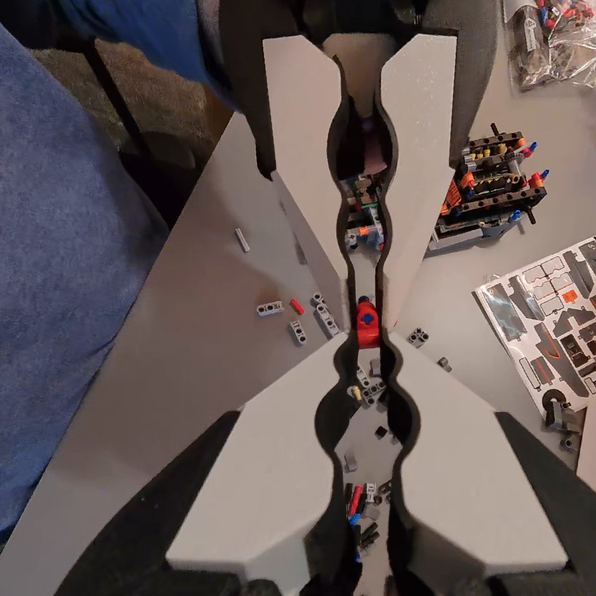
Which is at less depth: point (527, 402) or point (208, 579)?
point (208, 579)

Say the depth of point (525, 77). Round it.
47 cm

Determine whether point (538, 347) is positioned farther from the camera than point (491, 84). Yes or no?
no

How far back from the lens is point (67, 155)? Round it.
34 cm

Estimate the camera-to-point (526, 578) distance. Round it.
5 cm

